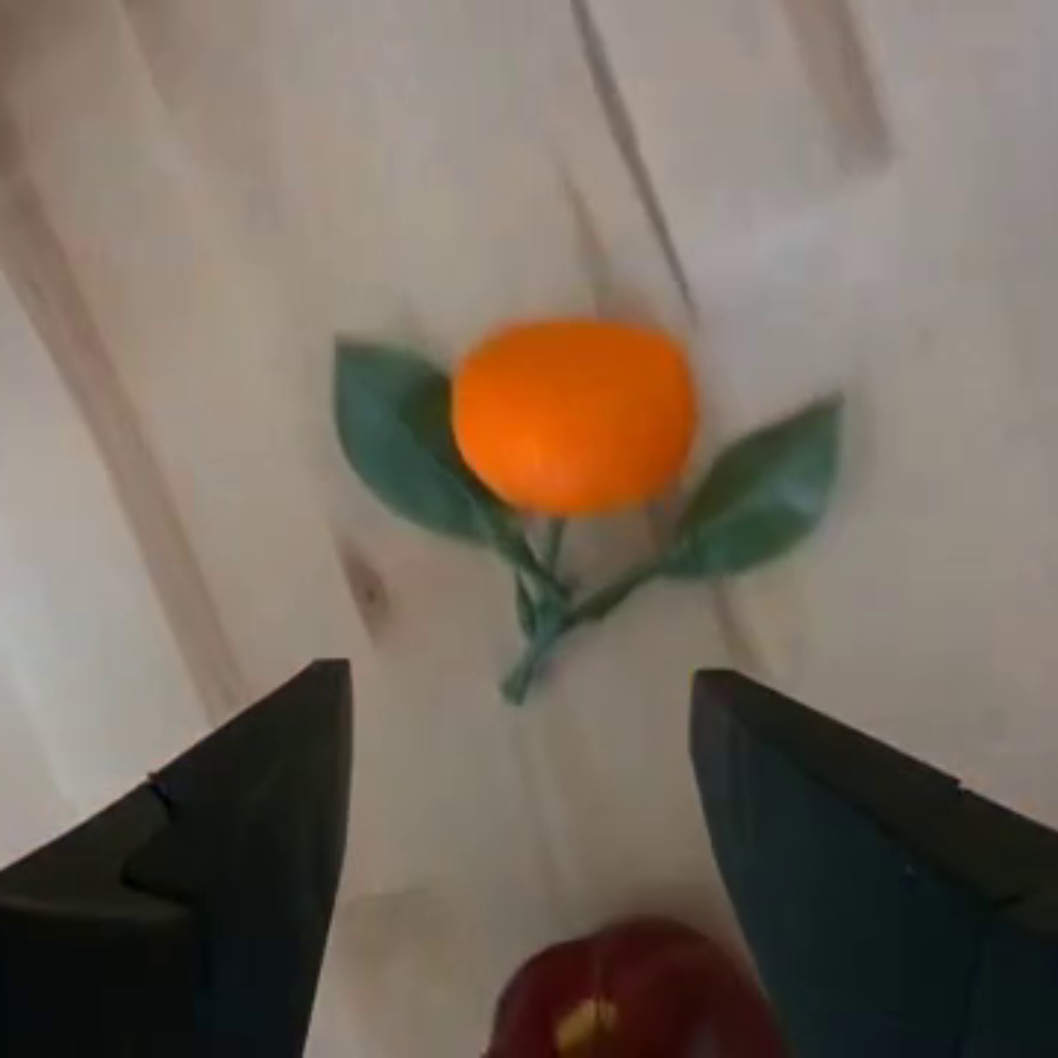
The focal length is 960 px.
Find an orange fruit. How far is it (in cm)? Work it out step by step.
Pixel: (577, 392)
Edge pixels: (454, 418), (695, 418)
Apparent size = 695 - 454 = 241 px
Actual size ≈ 4.1 cm
Distance = focal length × actual size / apparent size = 960 × 4.1 / 241 = 16.3 cm
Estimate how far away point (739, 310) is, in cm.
18.4
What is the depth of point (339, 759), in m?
0.096
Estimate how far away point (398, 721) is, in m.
0.211
